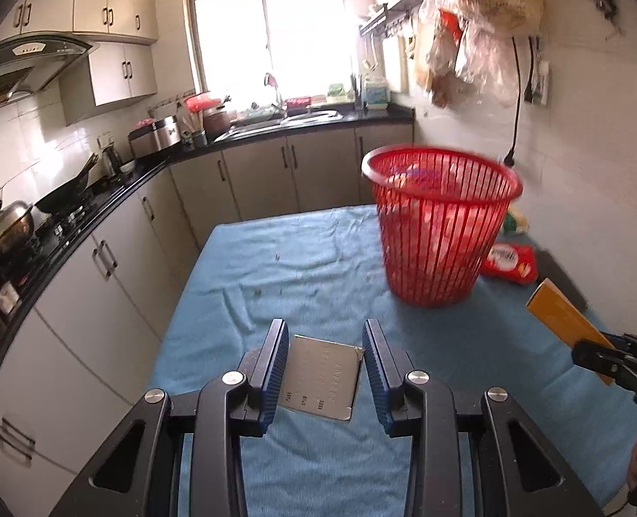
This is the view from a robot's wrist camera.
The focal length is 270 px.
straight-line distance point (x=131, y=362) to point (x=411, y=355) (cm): 109.1
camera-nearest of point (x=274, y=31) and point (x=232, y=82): point (x=274, y=31)
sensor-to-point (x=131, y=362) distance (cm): 84.5
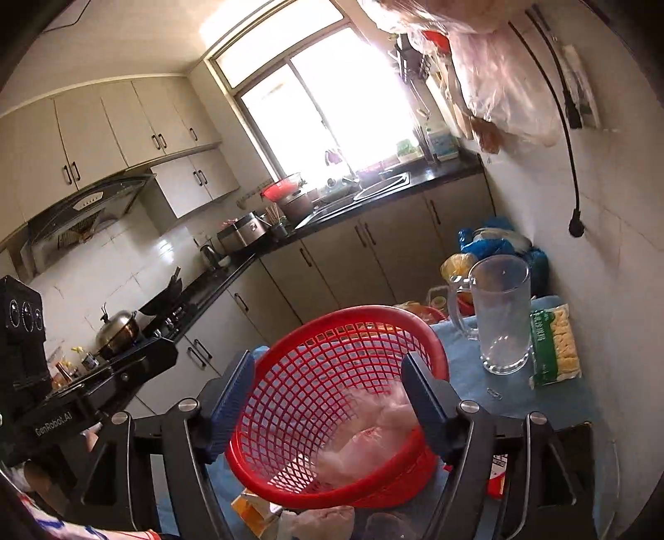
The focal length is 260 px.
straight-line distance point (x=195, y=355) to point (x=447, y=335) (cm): 110.0
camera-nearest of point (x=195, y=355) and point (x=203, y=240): point (x=195, y=355)
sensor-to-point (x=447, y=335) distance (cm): 40.1
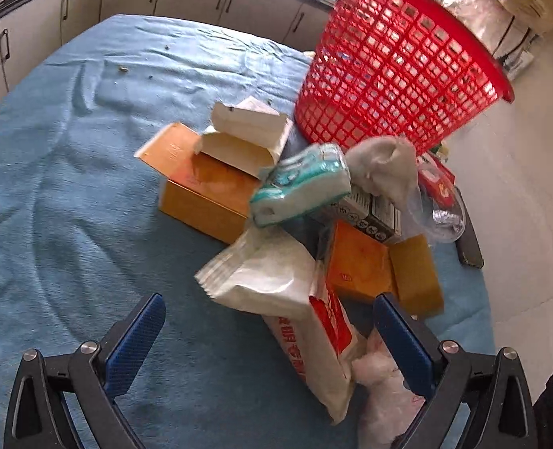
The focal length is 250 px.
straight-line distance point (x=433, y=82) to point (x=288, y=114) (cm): 16.1
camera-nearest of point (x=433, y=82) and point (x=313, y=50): point (x=433, y=82)
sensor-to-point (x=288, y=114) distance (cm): 25.4
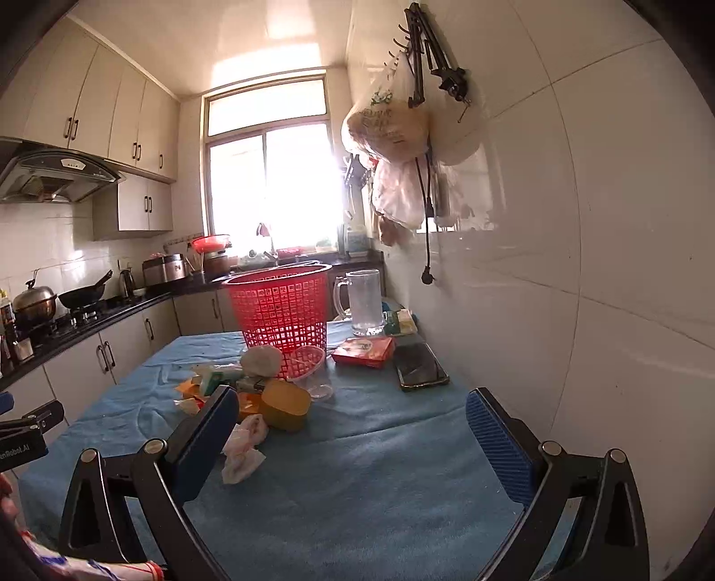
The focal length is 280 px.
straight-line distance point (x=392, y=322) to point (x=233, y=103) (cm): 250.2
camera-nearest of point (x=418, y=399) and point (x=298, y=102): point (x=418, y=399)
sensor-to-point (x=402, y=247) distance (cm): 115.9
